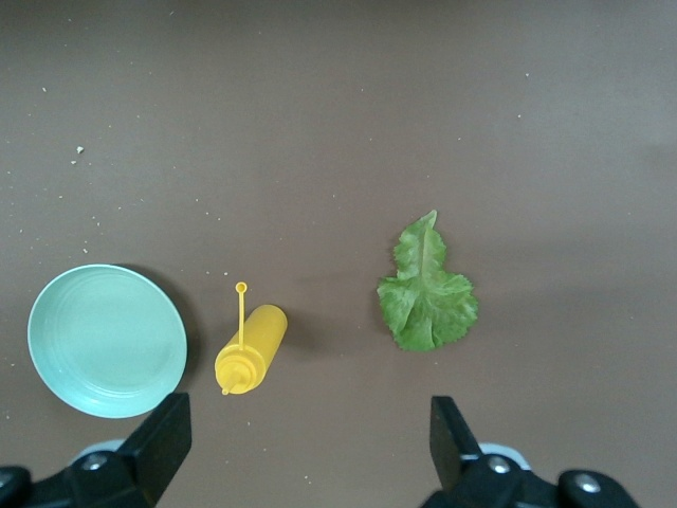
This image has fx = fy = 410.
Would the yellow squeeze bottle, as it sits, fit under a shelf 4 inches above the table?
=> no
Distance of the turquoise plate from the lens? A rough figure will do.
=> I'd estimate 20 inches.
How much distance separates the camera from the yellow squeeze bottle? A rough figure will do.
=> Close to 14 inches.
